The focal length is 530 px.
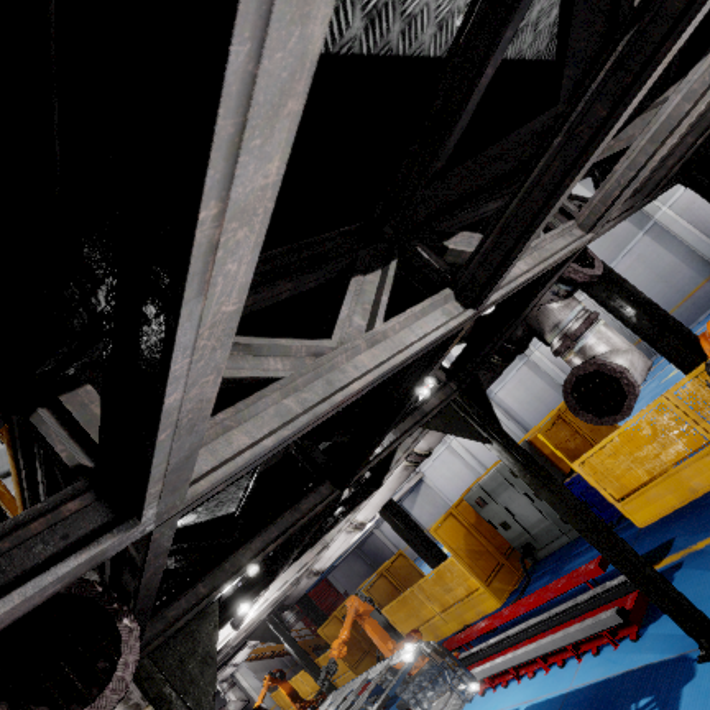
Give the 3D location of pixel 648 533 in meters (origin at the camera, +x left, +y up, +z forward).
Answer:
(-4.68, -2.89, 8.22)

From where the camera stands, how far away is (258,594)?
5265mm

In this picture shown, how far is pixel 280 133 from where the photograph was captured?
2.51ft

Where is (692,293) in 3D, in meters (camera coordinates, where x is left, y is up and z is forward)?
(-13.35, 2.27, 21.63)

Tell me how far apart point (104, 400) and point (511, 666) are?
8.20 meters

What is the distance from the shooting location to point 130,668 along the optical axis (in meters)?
1.85

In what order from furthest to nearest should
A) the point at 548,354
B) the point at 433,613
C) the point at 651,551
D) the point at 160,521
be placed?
1. the point at 548,354
2. the point at 433,613
3. the point at 651,551
4. the point at 160,521

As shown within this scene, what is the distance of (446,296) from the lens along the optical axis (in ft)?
9.42

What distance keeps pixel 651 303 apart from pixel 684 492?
9.82 ft

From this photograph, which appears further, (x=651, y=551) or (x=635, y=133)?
(x=651, y=551)

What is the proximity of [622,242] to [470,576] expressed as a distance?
16.9m

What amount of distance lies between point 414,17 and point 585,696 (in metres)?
6.78

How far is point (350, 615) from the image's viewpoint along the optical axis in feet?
29.5

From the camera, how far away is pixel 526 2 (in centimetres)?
233

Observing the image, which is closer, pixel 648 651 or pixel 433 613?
pixel 648 651

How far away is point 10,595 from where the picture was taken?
1.14 metres

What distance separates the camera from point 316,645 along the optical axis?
3332cm

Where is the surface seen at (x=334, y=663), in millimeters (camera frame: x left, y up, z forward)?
(351, -5147, 8176)

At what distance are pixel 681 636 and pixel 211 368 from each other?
250 inches

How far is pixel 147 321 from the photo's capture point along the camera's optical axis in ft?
3.36

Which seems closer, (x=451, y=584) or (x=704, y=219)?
(x=451, y=584)

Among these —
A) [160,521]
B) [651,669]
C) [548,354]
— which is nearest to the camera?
[160,521]

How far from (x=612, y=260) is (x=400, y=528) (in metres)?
15.8
